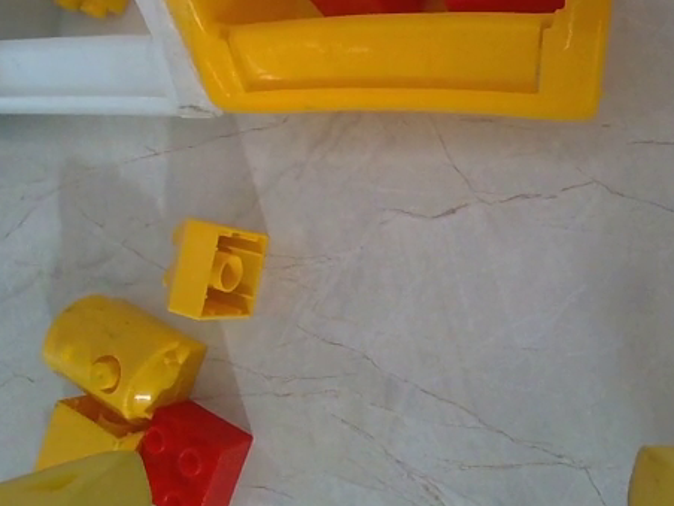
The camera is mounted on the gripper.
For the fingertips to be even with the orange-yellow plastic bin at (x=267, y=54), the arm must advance 11.4 centimetres.
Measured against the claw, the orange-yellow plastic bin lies left.
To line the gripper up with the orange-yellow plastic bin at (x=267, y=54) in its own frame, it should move 3.5 centimetres left and 5.0 centimetres up.
